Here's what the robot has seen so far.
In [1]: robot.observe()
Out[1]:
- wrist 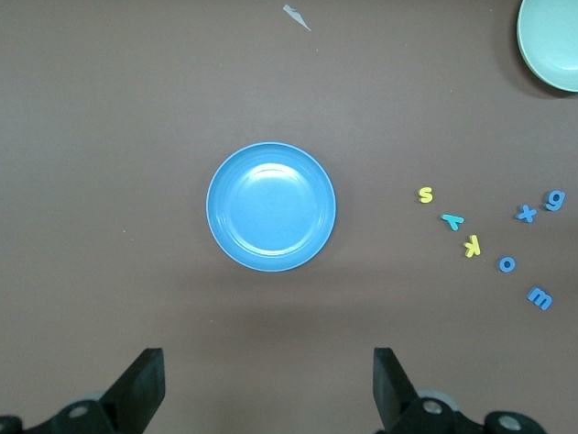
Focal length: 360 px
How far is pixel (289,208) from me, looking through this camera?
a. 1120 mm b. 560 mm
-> b.
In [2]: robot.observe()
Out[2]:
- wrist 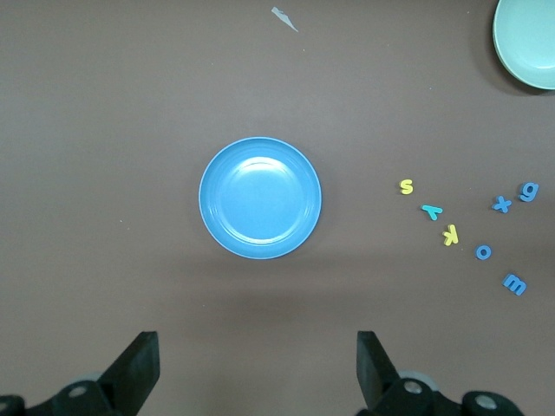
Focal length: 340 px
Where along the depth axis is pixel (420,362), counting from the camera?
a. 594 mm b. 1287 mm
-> a.
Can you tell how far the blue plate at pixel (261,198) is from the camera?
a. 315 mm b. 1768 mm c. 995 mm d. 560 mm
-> d.
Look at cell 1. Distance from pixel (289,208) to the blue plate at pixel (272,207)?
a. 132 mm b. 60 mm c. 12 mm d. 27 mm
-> d.
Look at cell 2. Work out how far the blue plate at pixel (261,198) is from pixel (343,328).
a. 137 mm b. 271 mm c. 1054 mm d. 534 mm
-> b.
